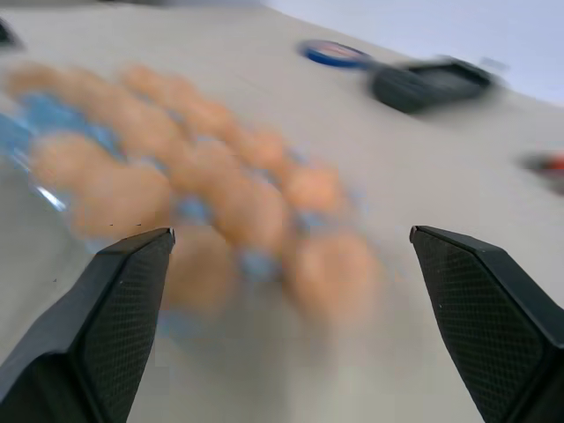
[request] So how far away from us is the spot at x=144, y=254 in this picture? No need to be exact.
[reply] That's 0.08 m.
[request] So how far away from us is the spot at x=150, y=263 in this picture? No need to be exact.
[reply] That's 0.08 m.
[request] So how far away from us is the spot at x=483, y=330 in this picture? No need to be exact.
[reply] That's 0.07 m.
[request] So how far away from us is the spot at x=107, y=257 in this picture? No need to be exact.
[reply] That's 0.07 m.
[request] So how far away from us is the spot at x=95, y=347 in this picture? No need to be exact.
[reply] That's 0.06 m.
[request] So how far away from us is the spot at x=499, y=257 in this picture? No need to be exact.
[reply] That's 0.07 m.
